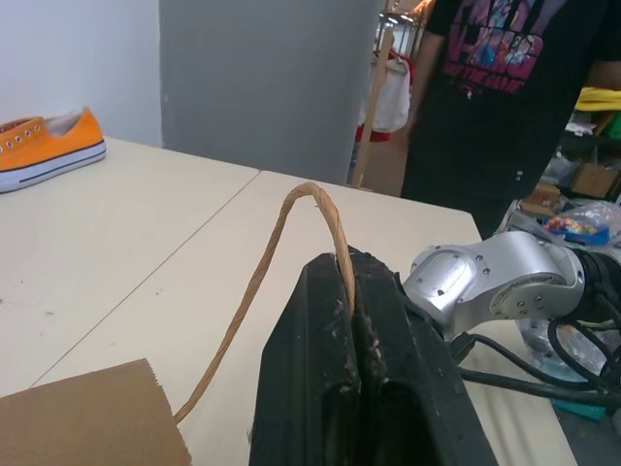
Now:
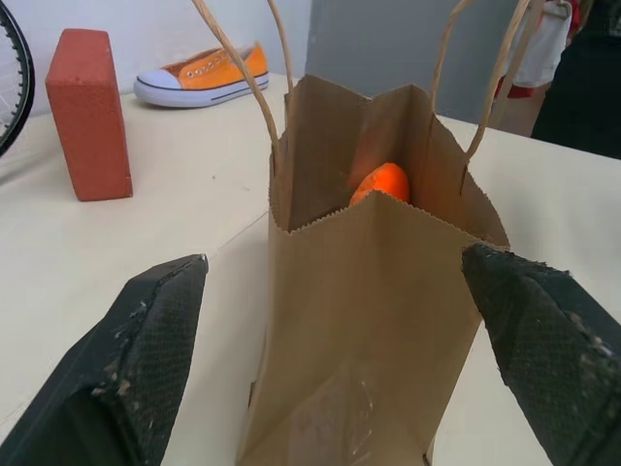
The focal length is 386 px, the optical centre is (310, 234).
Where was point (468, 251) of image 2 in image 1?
on the gripper
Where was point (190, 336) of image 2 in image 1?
on the gripper
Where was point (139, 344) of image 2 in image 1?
on the gripper
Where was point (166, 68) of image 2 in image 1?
out of view
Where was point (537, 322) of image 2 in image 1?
on the gripper
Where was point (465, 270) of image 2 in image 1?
on the gripper
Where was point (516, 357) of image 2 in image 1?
on the gripper
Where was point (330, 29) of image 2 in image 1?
[181, 87]
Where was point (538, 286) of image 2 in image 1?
on the gripper
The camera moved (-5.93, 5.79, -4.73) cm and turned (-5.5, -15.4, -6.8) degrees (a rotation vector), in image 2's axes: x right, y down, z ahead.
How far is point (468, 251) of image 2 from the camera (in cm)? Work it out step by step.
Same point in image 1: it moves with the camera, so can't triangulate
Estimated depth ≈ 10.0 cm
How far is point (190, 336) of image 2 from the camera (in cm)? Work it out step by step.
Same point in image 1: it moves with the camera, so can't triangulate
Estimated depth ≈ 8.6 cm
